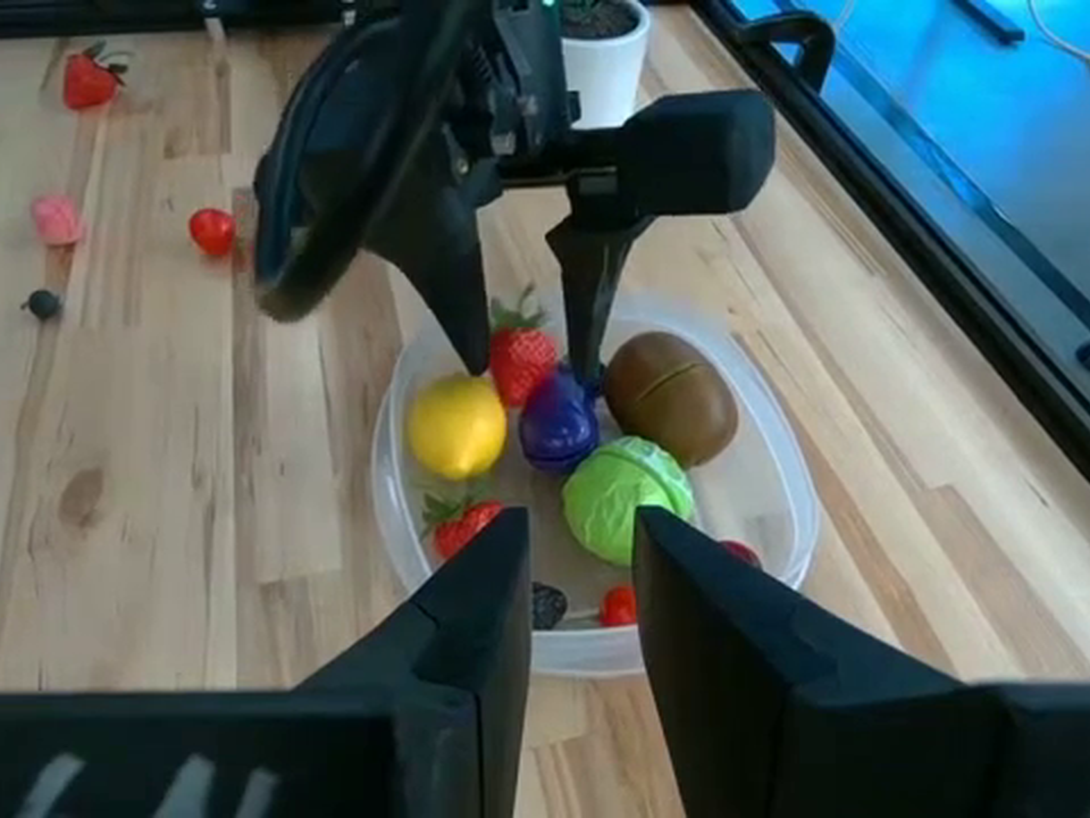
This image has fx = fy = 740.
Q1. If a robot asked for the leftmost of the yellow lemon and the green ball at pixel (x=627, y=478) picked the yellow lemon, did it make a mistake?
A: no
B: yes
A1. A

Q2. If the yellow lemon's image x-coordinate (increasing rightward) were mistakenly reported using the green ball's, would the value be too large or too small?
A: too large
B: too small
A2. A

